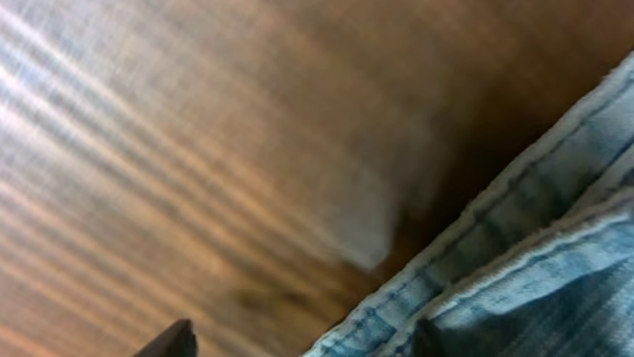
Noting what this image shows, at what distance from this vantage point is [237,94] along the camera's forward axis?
3.24 inches

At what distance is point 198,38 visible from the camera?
0.08 metres

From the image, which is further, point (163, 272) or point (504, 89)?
point (163, 272)

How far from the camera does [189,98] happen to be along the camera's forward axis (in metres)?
0.08

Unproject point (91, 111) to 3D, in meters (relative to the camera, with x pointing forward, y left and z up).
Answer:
(0.084, 0.045, 0.013)

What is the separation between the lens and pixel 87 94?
0.08 metres

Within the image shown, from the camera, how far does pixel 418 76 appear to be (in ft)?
0.26

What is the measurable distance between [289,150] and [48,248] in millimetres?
65

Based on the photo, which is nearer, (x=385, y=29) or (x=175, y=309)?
(x=385, y=29)

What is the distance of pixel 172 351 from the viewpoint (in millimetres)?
76

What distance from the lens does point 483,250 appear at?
0.318ft

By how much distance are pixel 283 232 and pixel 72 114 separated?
0.167ft

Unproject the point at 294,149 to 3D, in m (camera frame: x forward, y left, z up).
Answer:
(0.088, 0.005, 0.006)

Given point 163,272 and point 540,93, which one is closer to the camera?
point 540,93

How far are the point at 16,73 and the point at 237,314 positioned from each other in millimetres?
74

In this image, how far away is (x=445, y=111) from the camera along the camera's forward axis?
84 mm

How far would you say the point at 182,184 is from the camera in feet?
0.30

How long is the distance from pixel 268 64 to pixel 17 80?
4.9cm

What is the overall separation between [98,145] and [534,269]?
0.321 feet

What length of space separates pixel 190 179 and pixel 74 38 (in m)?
0.03

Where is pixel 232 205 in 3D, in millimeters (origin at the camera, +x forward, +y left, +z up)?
(95, 19, -6)
